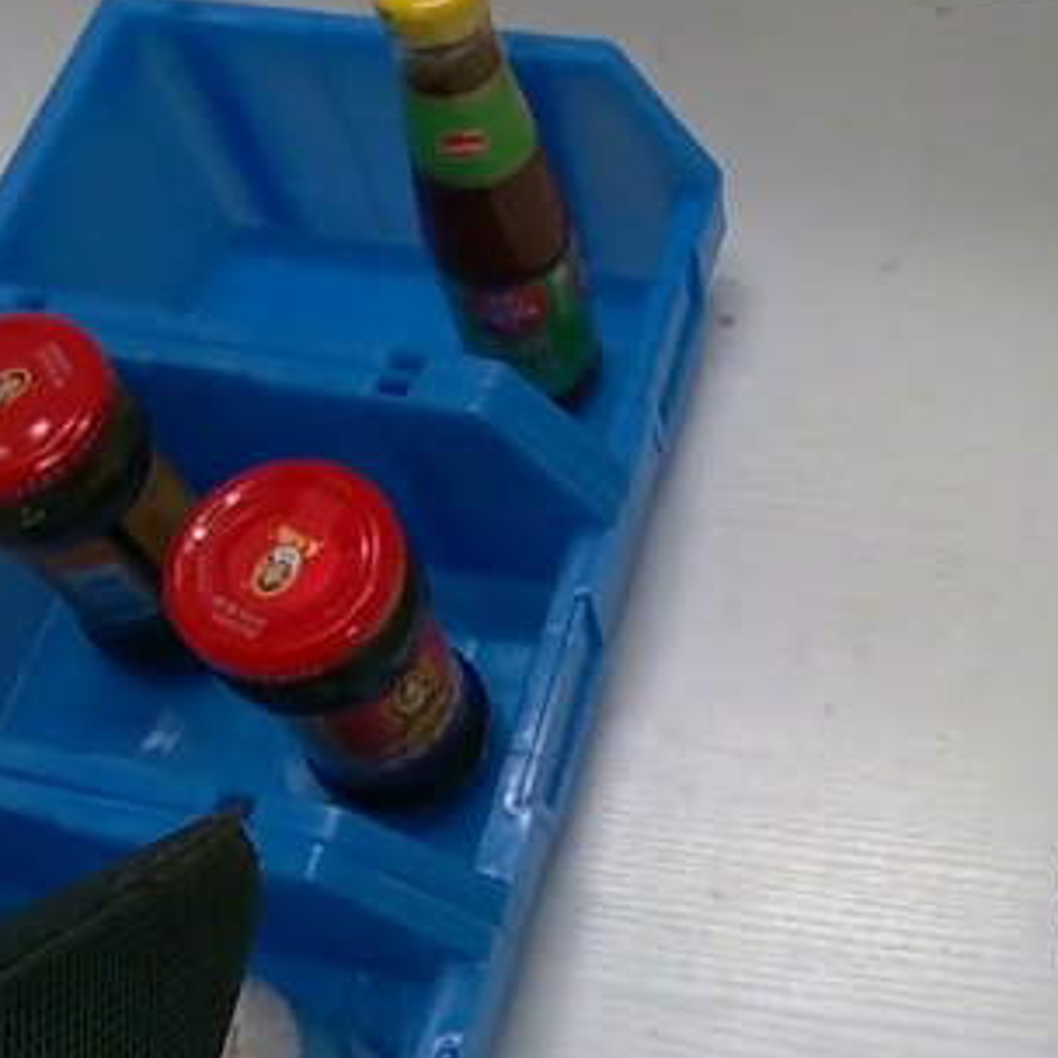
The physical width of the red-lidded jar at (290, 579) comes out to two inches.
The distance separating the red-lidded jar at (290, 579) and the yellow-capped bottle at (492, 207) is roughly six inches.
